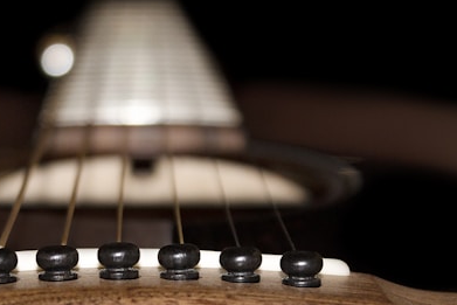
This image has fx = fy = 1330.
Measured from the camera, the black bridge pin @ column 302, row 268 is 25.7 cm away.
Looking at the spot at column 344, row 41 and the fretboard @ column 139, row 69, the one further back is the spot at column 344, row 41.
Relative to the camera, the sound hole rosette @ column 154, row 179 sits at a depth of 36.7 cm.
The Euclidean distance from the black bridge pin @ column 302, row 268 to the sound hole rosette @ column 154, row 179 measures 11.5 cm.
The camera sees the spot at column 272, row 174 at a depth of 37.8 cm.
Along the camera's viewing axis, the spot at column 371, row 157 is 36.4 cm out.
